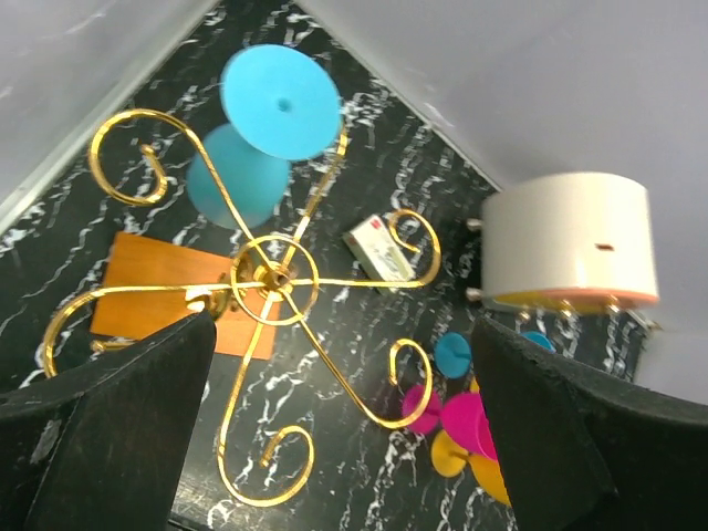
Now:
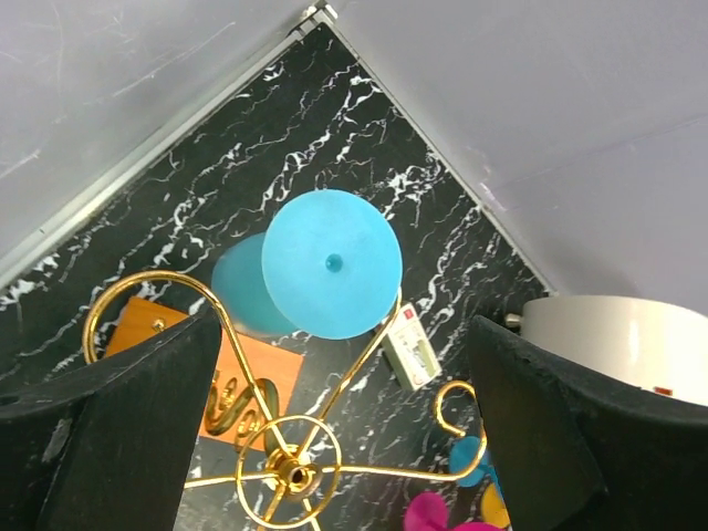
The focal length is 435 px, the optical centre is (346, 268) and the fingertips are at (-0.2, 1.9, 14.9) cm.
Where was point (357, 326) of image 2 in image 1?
[309, 148]
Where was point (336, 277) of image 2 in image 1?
[287, 114]
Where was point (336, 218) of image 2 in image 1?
[282, 70]
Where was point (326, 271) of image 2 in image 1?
[278, 111]
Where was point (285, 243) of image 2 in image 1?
[242, 90]
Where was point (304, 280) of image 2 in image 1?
[261, 113]
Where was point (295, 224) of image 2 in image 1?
[247, 73]
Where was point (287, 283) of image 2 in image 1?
[245, 116]
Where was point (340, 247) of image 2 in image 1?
[287, 92]
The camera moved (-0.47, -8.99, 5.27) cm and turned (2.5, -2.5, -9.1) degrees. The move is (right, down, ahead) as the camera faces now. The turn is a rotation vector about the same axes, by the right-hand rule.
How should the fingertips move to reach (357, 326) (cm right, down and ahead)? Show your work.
Match in image 1: (309, 148)
Lens distortion: small
Corrected for the turn = (309, 148) rotated by (-2.5, 2.5, 9.1) degrees = (346, 166)
Parallax in y = 166 - 326 = -160 px
Pixels from centre = 166 - 268 = -102 px
Depth = (focal length * move down - pixels from centre * move ahead) / parallax = (435 * (-8.99) - (-102) * 5.27) / (-160) = (-3910.65 - (-537.54)) / (-160) = -3373.11 / (-160) = 21.1 cm
Right of the camera = (x - centre x) * depth / focal length = (357 - 346) * 21.1 / 435 = 0.5 cm
Down from the camera = (y - centre y) * depth / focal length = (326 - 268) * 21.1 / 435 = 2.8 cm
Offset = (right, down, depth) - fingertips = (0.5, 2.8, 21.1) - (-0.2, 1.9, 14.9) = (0.7, 0.9, 6.2) cm
Between the fingers? no
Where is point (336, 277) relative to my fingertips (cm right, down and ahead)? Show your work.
Match in image 1: (287, 114)
Lens distortion: small
Corrected for the turn = (287, 114) rotated by (-2.5, 2.5, 9.1) degrees = (330, 130)
Parallax in y = 130 - 277 = -147 px
Pixels from centre = 130 - 268 = -138 px
Depth = (focal length * move down - pixels from centre * move ahead) / parallax = (435 * (-8.99) - (-138) * 5.27) / (-147) = (-3910.65 - (-727.26)) / (-147) = -3183.39 / (-147) = 21.7 cm
Right of the camera = (x - centre x) * depth / focal length = (336 - 346) * 21.7 / 435 = -0.5 cm
Down from the camera = (y - centre y) * depth / focal length = (277 - 268) * 21.7 / 435 = 0.4 cm
Offset = (right, down, depth) - fingertips = (-0.5, 0.4, 21.7) - (-0.2, 1.9, 14.9) = (-0.3, -1.5, 6.8) cm
Between the fingers? no
